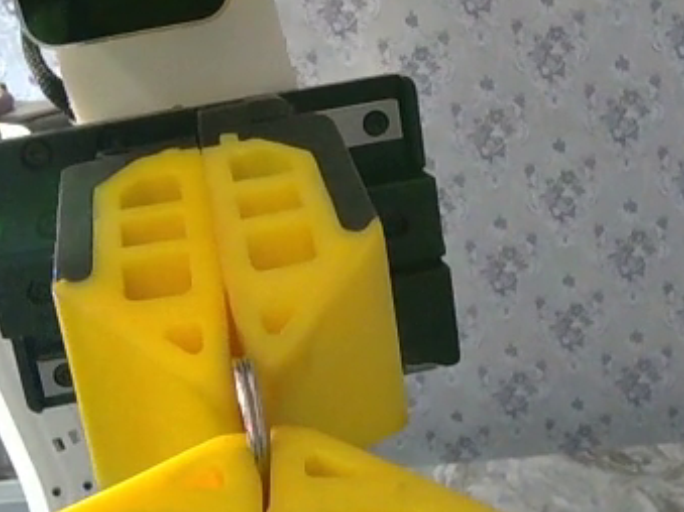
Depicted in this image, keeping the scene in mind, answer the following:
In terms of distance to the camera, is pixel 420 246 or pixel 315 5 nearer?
pixel 420 246

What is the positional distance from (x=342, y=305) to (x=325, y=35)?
60.7 cm

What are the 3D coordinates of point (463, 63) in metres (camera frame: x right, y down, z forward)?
(0.106, -0.170, 0.694)

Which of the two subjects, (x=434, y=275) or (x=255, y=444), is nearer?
(x=255, y=444)

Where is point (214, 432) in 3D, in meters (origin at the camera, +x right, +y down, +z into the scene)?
(-0.016, 0.022, 0.099)

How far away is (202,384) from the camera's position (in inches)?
3.92

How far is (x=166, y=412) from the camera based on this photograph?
0.341 ft

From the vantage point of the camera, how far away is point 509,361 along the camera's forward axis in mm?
792

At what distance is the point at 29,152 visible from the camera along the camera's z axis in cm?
15.7

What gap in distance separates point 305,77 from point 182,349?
0.61m

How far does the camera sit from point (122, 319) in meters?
0.11

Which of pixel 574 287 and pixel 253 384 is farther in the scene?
pixel 574 287

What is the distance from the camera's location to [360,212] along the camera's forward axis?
125 millimetres

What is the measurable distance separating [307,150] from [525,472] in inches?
25.72

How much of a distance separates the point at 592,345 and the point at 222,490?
0.75 meters

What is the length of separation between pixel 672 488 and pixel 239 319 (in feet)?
2.22

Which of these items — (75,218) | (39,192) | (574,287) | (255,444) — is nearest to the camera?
(255,444)

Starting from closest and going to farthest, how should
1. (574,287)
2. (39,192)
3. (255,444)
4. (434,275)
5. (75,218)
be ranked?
1. (255,444)
2. (75,218)
3. (39,192)
4. (434,275)
5. (574,287)

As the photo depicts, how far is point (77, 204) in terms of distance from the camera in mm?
133

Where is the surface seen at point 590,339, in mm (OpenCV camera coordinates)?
(232, 77, 785)

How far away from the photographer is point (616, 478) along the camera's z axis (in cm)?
71.8

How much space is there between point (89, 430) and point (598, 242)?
692 mm

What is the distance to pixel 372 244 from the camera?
11.8 cm
